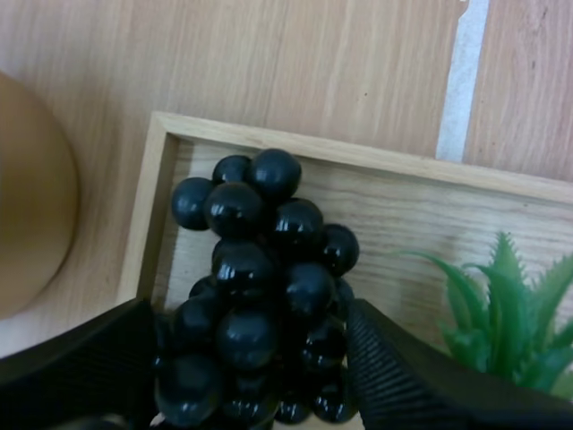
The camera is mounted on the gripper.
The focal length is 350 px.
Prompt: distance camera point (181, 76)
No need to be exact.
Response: 0.17 meters

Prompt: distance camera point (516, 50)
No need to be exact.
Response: 0.15 meters

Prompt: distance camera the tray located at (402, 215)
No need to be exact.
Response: 0.15 meters

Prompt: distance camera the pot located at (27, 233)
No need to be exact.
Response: 0.13 meters

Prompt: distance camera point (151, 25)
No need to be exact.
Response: 0.17 meters

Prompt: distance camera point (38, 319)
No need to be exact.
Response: 0.18 meters

